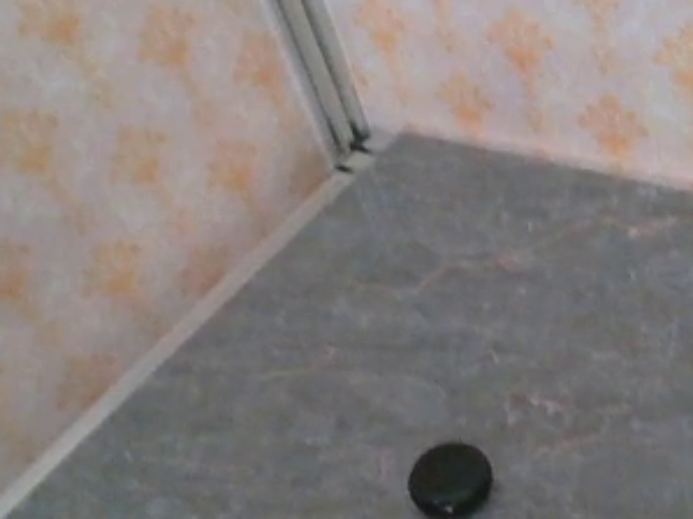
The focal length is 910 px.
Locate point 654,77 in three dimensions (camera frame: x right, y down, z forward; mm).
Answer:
(215, -127, 628)

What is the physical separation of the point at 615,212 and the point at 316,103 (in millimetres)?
325

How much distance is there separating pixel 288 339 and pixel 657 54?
32.8 centimetres

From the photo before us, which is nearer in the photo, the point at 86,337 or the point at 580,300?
the point at 580,300

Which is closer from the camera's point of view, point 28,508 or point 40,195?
point 28,508

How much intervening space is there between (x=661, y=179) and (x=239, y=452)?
1.204 feet

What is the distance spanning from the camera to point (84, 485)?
633mm

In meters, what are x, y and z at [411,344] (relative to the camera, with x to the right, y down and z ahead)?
(0.046, 0.059, 0.630)

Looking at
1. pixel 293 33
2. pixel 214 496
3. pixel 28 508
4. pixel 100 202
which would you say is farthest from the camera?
pixel 293 33

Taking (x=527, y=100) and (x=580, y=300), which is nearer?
(x=580, y=300)

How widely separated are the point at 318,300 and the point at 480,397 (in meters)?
0.18

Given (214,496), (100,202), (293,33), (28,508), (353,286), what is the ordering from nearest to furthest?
(214,496) → (28,508) → (353,286) → (100,202) → (293,33)

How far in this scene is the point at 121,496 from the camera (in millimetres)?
613

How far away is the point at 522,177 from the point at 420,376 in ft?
0.70

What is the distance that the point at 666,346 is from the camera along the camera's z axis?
55.0cm

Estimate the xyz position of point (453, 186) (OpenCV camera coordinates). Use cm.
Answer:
(8.9, -5.9, 75.3)

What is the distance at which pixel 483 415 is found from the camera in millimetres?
558

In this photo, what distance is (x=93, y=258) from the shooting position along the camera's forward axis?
2.462 feet

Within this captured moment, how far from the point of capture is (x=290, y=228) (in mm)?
784

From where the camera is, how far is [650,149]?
0.67 metres

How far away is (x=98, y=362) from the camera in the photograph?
0.77 m

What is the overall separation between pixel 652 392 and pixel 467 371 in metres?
0.12

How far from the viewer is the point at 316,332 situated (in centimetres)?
67.2
